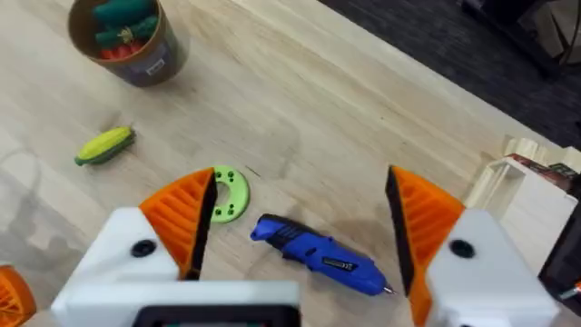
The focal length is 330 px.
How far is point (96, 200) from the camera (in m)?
0.530
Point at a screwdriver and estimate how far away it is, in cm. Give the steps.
Pixel: (307, 248)
Endpoints: (256, 224), (387, 283)
Apparent size = √((387 − 256)² + (283 − 224)²) = 144 px
Actual size ≈ 20.3 cm
Distance = focal length × actual size ÷ apparent size = 330 × 20.3 ÷ 144 = 46.5 cm
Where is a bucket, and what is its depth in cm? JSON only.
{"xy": [146, 68], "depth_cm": 51.8}
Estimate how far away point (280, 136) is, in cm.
54.7
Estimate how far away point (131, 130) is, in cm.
54.2
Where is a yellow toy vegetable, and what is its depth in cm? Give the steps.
Pixel: (107, 144)
Endpoints: (98, 136), (111, 157)
Apparent size = √((111 − 98)² + (157 − 136)²) = 25 px
Actual size ≈ 3.7 cm
Distance = focal length × actual size ÷ apparent size = 330 × 3.7 ÷ 25 = 48.8 cm
